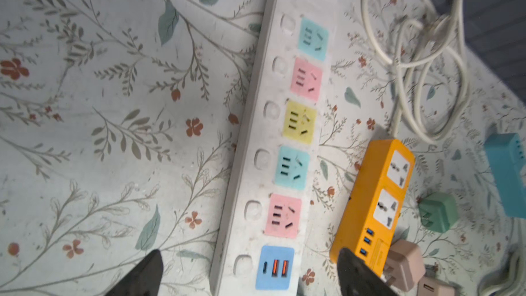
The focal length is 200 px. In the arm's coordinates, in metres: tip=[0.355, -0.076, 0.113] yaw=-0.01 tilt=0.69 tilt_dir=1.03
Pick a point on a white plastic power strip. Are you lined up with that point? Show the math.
White plastic power strip: at (254, 277)
Where the gripper would land, going straight down: (209, 216)
Offset right in the picture ≈ 0.034 m
Offset up in the picture ≈ -0.045 m
Picture right, in the arm's axes = (cos(yaw), sin(yaw)) = (cos(-0.01), sin(-0.01)) = (1.000, -0.010)
Picture up, in the arm's axes = (-sin(yaw), cos(yaw)) = (0.010, 1.000)
Move = offset right × picture right + offset up × picture up = 0.034 × (1.000, -0.010) + (-0.045) × (0.010, 1.000) = (0.034, -0.045) m
Goal = tip + move = (0.355, -0.076) + (0.034, -0.045) = (0.389, -0.121) m
Distance to move = √(0.034² + (-0.045)²) = 0.056 m
Lined up (within 0.02 m)? 0.056 ≥ 0.02, so no
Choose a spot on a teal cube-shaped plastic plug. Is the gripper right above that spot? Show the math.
Teal cube-shaped plastic plug: at (437, 207)
Where the gripper would land, going straight down: (209, 216)
Offset right in the picture ≈ 0.319 m
Offset up in the picture ≈ -0.009 m (measured parallel to the ground, though from here the point appears above the landing spot)
Picture right, in the arm's axes = (cos(yaw), sin(yaw)) = (cos(-0.01), sin(-0.01)) = (1.000, -0.010)
Picture up, in the arm's axes = (-sin(yaw), cos(yaw)) = (0.010, 1.000)
Move = offset right × picture right + offset up × picture up = 0.319 × (1.000, -0.010) + (-0.009) × (0.010, 1.000) = (0.319, -0.012) m
Goal = tip + move = (0.355, -0.076) + (0.319, -0.012) = (0.674, -0.088) m
Distance to move = √(0.319² + (-0.012)²) = 0.319 m
Lined up (within 0.02 m)? 0.319 ≥ 0.02, so no
